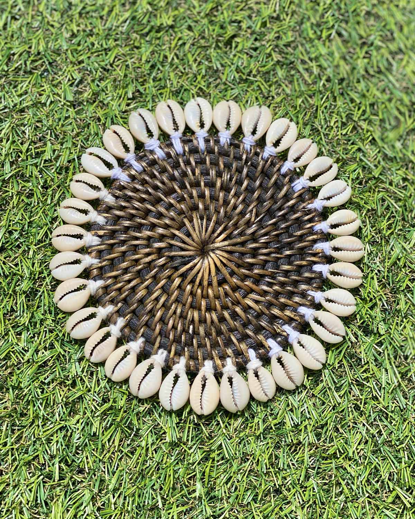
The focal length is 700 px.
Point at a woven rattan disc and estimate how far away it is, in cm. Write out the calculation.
Position in the image: (206, 253)
Edges: (96, 292), (320, 217)
Size in pixels = √((320 − 96)² + (292 − 217)²) = 236 px
Actual size ≈ 11.0 cm
Distance from the camera = focal length × actual size ÷ size in pixels = 700 × 11.0 ÷ 236 = 32.6 cm
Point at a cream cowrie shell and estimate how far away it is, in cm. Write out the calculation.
Position in the image: (72, 238)
Edges: (52, 237), (100, 239)
Size in pixels = √((100 − 52)² + (239 − 237)²) = 48 px
Actual size ≈ 2.3 cm
Distance from the camera = focal length × actual size ÷ size in pixels = 700 × 2.3 ÷ 48 = 33.5 cm
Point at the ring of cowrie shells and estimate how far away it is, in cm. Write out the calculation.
Position in the image: (208, 255)
Edges: (161, 102), (247, 403)
Size in pixels = √((247 − 161)² + (403 − 102)²) = 313 px
Actual size ≈ 14.6 cm
Distance from the camera = focal length × actual size ÷ size in pixels = 700 × 14.6 ÷ 313 = 32.7 cm
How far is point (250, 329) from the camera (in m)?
0.323
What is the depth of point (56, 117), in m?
0.358
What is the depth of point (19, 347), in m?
0.332
